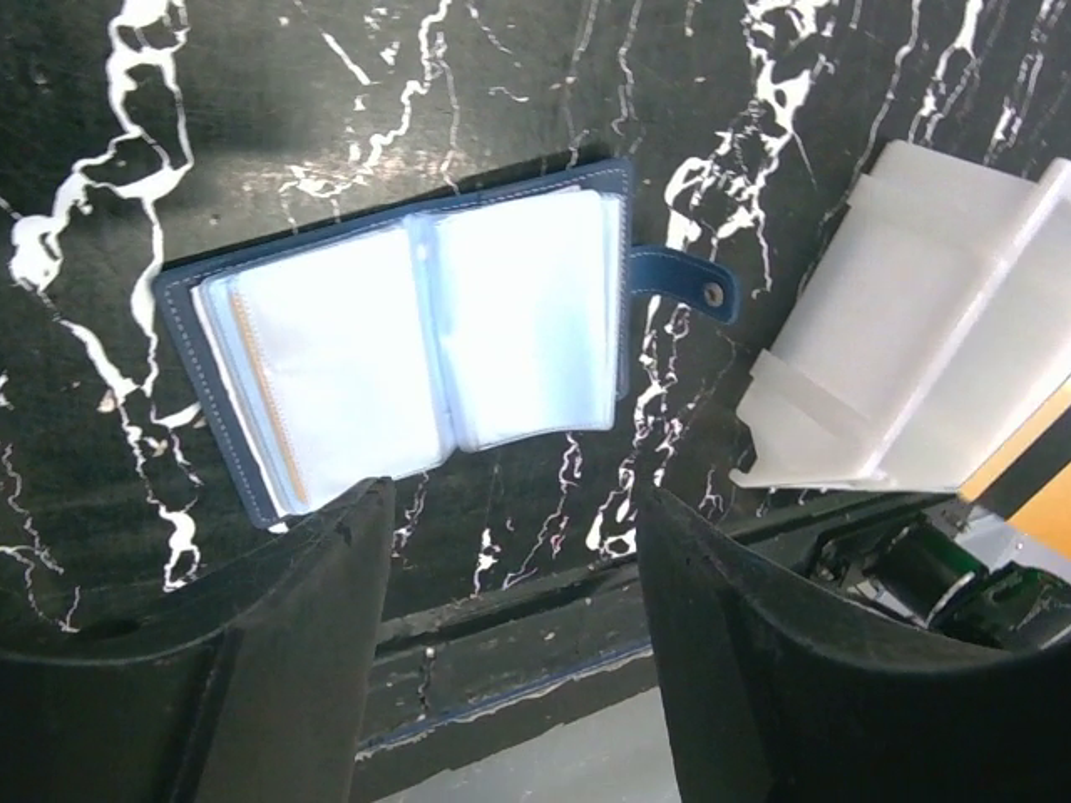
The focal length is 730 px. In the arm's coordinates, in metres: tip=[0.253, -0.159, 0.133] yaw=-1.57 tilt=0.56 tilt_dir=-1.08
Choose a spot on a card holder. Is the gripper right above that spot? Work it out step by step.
Card holder: pixel (404, 335)
Spot straight below the gripper: (349, 288)
Gap right in the image ≈ 0.016 m
Gap up in the image ≈ -0.021 m
Image right, in the arm's axes = (cos(yaw), sin(yaw)) = (cos(-1.57), sin(-1.57)) = (0.001, -1.000)
Image up, in the arm's axes = (-sin(yaw), cos(yaw)) = (1.000, 0.001)
Move = gap right × image right + gap up × image up = 0.016 × (0.001, -1.000) + (-0.021) × (1.000, 0.001) = (-0.021, -0.016) m
New position = tip + move = (0.253, -0.159) + (-0.021, -0.016) = (0.232, -0.175) m
Length of the move = √((-0.021)² + (-0.016)²) = 0.026 m
Lined up (within 0.02 m)? 0.026 ≥ 0.02, so no
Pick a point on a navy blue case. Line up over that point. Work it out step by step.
Navy blue case: pixel (670, 275)
Spot straight below the gripper: (349, 288)
Gap right in the image ≈ 0.126 m
Gap up in the image ≈ -0.022 m
Image right, in the arm's axes = (cos(yaw), sin(yaw)) = (cos(-1.57), sin(-1.57)) = (0.001, -1.000)
Image up, in the arm's axes = (-sin(yaw), cos(yaw)) = (1.000, 0.001)
Move = gap right × image right + gap up × image up = 0.126 × (0.001, -1.000) + (-0.022) × (1.000, 0.001) = (-0.022, -0.126) m
New position = tip + move = (0.253, -0.159) + (-0.022, -0.126) = (0.231, -0.285) m
Length of the move = √((-0.022)² + (-0.126)²) = 0.128 m
Lined up to begin with (within 0.02 m)? 0.128 ≥ 0.02, so no
